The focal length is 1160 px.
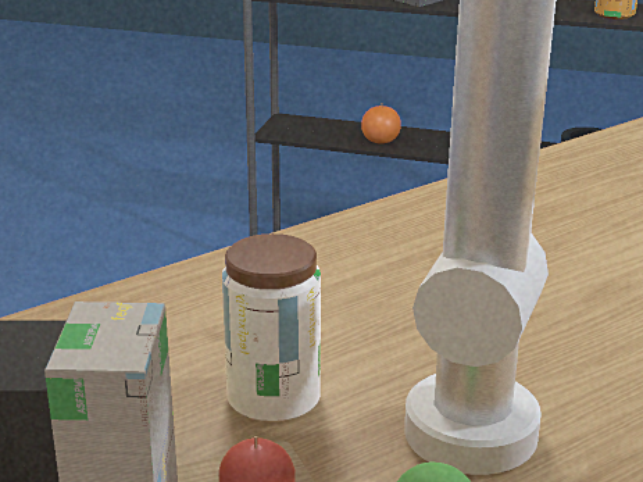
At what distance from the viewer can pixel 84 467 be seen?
79.4cm

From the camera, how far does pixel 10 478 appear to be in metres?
0.918

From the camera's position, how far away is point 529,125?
836 mm

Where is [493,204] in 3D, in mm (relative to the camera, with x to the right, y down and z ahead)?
(127, -26, 858)

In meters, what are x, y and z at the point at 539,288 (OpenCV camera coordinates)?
(0.173, 0.038, 0.925)

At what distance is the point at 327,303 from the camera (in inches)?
47.08

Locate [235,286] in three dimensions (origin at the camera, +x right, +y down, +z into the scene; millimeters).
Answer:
(-71, 38, 958)

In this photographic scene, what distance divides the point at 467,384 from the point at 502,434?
0.167 ft

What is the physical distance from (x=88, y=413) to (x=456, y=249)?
0.305 m

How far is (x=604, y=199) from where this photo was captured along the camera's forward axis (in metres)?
1.425

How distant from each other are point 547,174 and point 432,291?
64.8 centimetres

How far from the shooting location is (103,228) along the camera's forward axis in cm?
270.5

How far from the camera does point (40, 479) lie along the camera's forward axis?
3.016 feet

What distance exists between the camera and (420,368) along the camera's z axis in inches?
42.80

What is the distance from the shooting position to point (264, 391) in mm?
988
